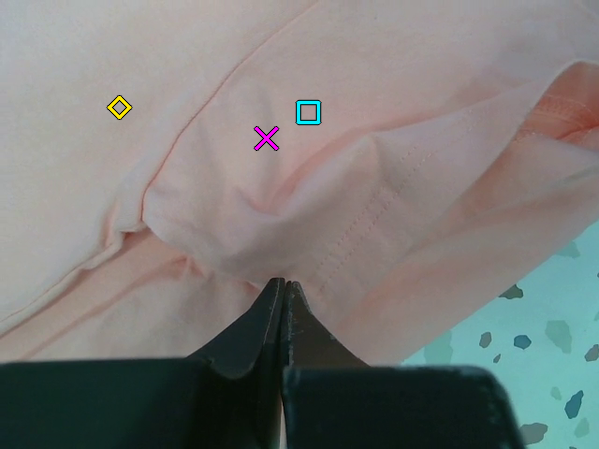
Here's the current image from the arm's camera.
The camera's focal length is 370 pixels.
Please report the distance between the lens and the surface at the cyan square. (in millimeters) 151 millimetres
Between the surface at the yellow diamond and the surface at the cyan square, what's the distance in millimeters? 73 millimetres
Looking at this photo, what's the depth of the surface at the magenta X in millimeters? 144 millimetres
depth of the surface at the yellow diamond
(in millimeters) 138 millimetres
